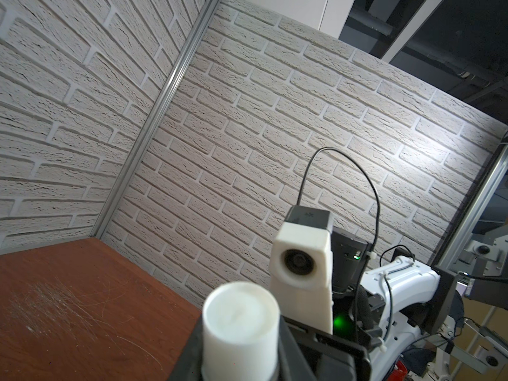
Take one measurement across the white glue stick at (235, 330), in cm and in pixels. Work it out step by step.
Actual size ~ 2.4 cm
Endpoints: (202, 330), (279, 332)
Size in the image = sqrt((279 - 202)**2 + (332 - 330)**2) = 77 px
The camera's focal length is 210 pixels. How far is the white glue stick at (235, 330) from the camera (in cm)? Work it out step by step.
Depth = focal length * actual size / size in the image = 210 * 2.4 / 77 = 6.5 cm
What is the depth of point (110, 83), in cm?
56.9
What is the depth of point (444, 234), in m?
0.67
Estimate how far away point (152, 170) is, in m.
0.78
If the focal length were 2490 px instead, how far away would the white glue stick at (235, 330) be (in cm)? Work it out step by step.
Depth = focal length * actual size / size in the image = 2490 * 2.4 / 77 = 77.6 cm
